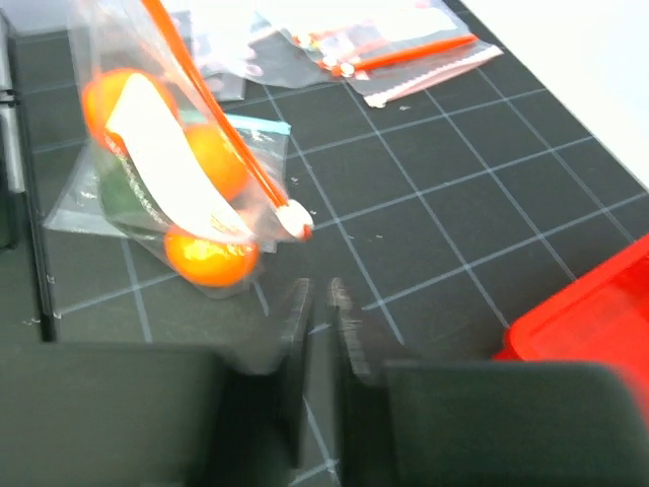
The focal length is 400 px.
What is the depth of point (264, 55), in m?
0.560
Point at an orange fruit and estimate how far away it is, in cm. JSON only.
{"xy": [206, 263], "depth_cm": 33.3}
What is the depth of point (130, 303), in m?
0.372
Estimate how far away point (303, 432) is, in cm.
33.2
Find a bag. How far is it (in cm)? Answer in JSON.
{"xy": [188, 188], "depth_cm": 24.7}
